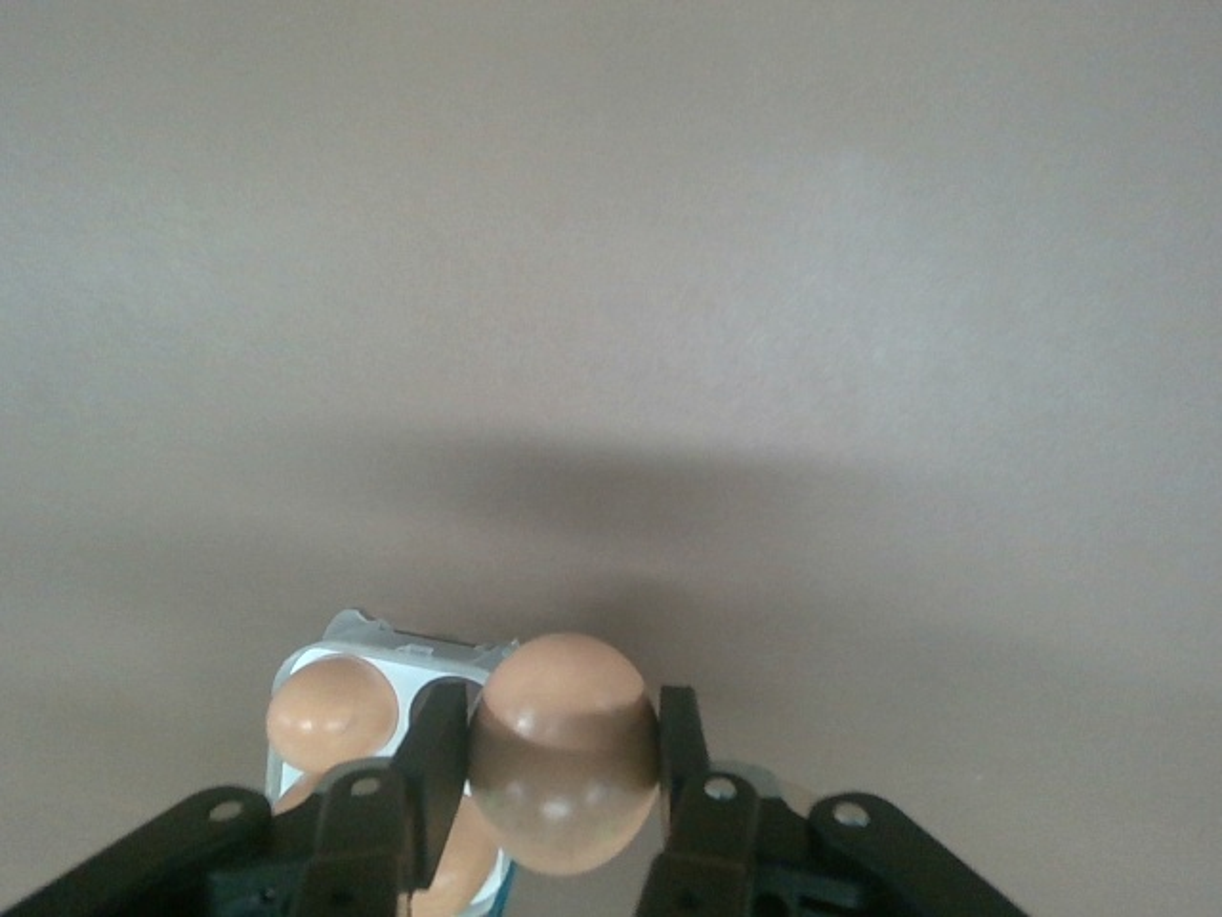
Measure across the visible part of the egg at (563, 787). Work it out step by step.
True size ≈ 4.7 cm
Endpoints: (563, 635), (563, 875)
Apparent size = 875 - 635 = 240 px
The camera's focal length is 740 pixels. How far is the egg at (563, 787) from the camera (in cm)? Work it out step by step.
Distance from the camera = focal length × true size / apparent size = 740 × 4.7 / 240 = 14.5 cm
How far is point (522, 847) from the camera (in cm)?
14.3
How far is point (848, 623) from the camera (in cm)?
28.6
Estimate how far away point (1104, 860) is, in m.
0.28
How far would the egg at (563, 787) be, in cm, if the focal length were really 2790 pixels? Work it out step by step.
Distance from the camera = focal length × true size / apparent size = 2790 × 4.7 / 240 = 54.6 cm
